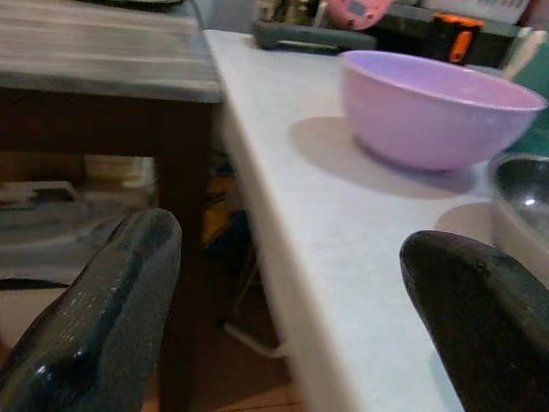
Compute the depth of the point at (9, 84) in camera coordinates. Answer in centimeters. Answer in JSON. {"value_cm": 33.7}
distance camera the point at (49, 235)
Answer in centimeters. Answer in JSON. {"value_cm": 81.0}
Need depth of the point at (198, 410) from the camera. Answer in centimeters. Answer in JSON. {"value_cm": 82.0}
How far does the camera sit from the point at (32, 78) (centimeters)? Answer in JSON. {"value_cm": 33.9}
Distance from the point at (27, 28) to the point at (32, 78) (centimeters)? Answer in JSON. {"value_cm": 17.4}
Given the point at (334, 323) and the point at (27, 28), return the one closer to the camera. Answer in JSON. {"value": "point at (334, 323)"}
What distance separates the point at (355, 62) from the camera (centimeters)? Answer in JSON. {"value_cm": 31.6}
